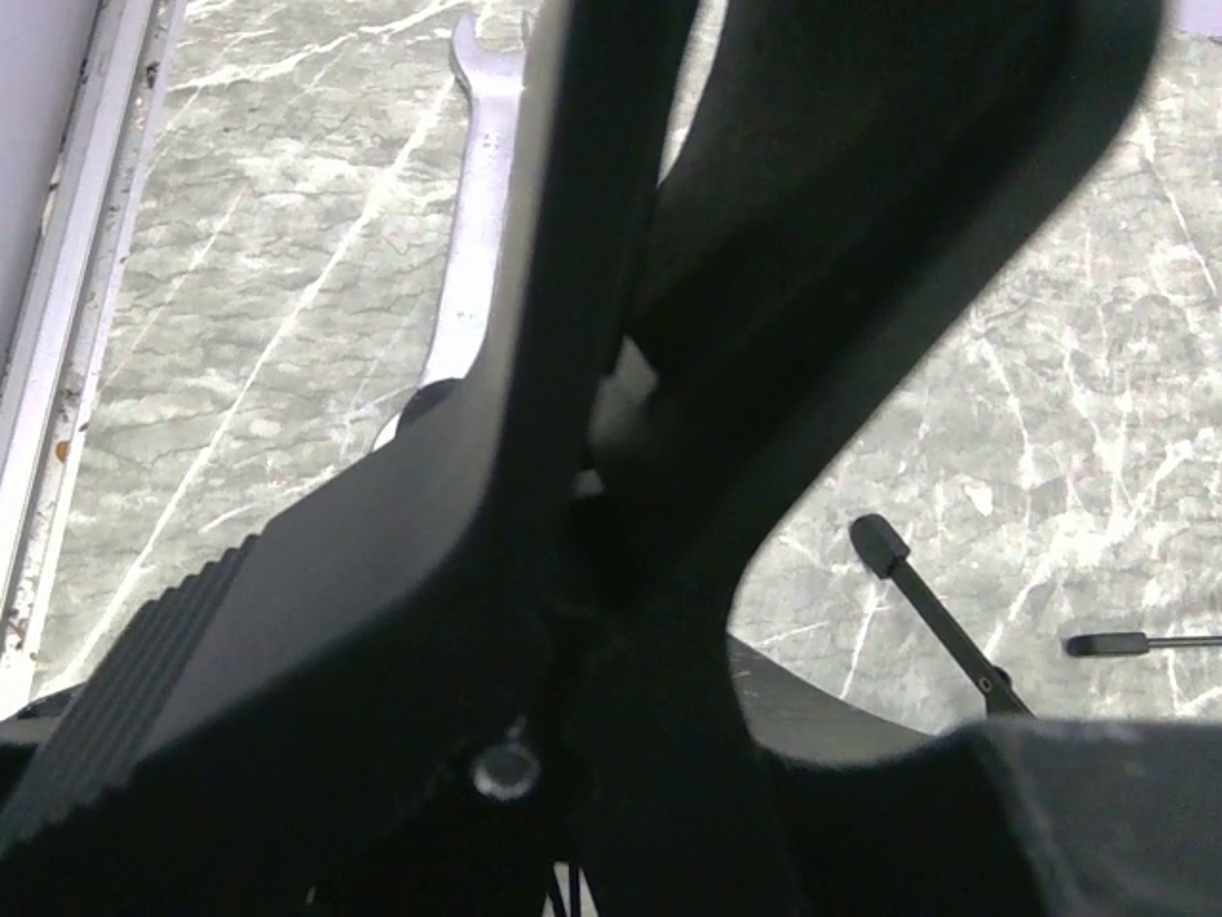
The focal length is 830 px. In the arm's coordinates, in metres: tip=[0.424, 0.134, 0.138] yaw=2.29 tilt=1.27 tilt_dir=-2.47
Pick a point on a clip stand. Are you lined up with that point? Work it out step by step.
Clip stand: pixel (881, 549)
Spot straight below the gripper: (438, 660)
Offset right in the picture ≈ 0.153 m
Offset up in the picture ≈ 0.041 m
Picture right, in the arm's axes = (cos(yaw), sin(yaw)) = (cos(2.29), sin(2.29)) = (-0.659, 0.752)
Picture up, in the arm's axes = (-sin(yaw), cos(yaw)) = (-0.752, -0.659)
Move = offset right × picture right + offset up × picture up = 0.153 × (-0.659, 0.752) + 0.041 × (-0.752, -0.659) = (-0.132, 0.088) m
Target = tip + move = (0.424, 0.134) + (-0.132, 0.088) = (0.292, 0.222) m
Distance to move = √((-0.132)² + 0.088²) = 0.159 m
Lined up (within 0.02 m)? 0.159 ≥ 0.02, so no
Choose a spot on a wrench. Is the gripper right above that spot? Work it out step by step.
Wrench: pixel (487, 71)
Spot straight below the gripper: (438, 660)
Offset right in the picture ≈ 0.009 m
Offset up in the picture ≈ 0.234 m
Picture right, in the arm's axes = (cos(yaw), sin(yaw)) = (cos(2.29), sin(2.29)) = (-0.659, 0.752)
Picture up, in the arm's axes = (-sin(yaw), cos(yaw)) = (-0.752, -0.659)
Move = offset right × picture right + offset up × picture up = 0.009 × (-0.659, 0.752) + 0.234 × (-0.752, -0.659) = (-0.182, -0.147) m
Target = tip + move = (0.424, 0.134) + (-0.182, -0.147) = (0.242, -0.013) m
Distance to move = √((-0.182)² + (-0.147)²) = 0.234 m
Lined up (within 0.02 m)? 0.234 ≥ 0.02, so no
